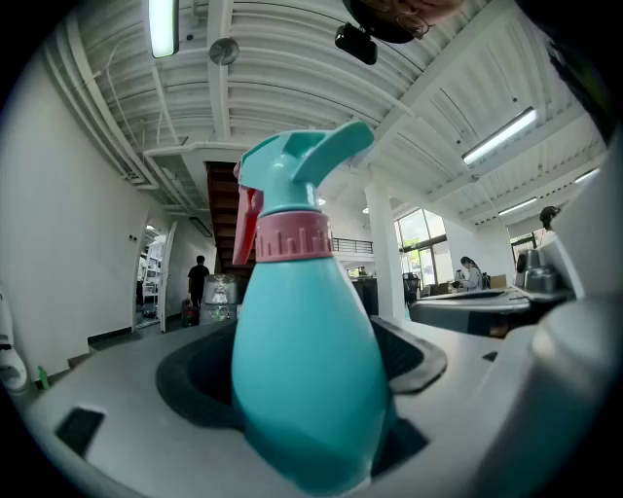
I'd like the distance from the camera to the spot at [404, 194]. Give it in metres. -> Around 2.148m.
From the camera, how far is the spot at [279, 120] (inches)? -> Somewhere near 49.1in.
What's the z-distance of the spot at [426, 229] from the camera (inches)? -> Somewhere near 229.2in.
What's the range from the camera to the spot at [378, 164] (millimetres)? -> About 1881mm from the camera.
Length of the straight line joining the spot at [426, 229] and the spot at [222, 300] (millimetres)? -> They're about 7950mm apart.
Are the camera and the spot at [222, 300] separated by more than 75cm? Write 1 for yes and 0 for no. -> 1
